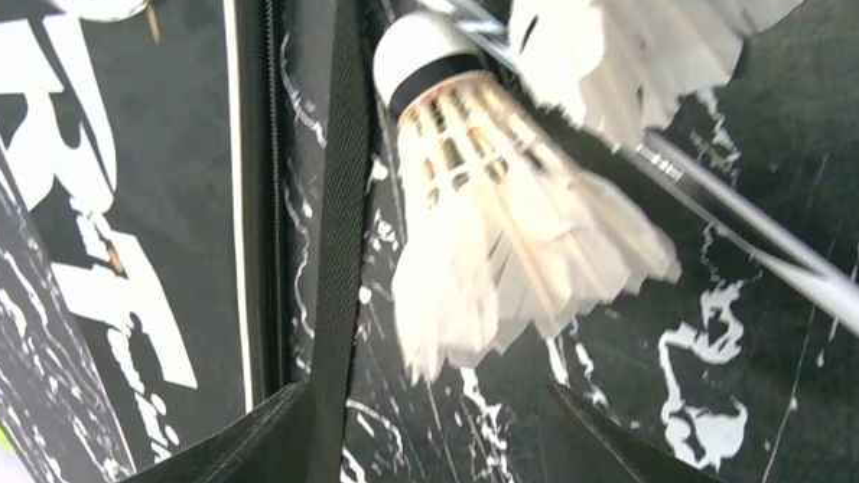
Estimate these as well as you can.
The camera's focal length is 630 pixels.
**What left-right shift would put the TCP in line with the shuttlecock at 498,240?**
right: 1.4 centimeters

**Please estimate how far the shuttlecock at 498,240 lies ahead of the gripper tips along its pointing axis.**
about 0.5 centimeters

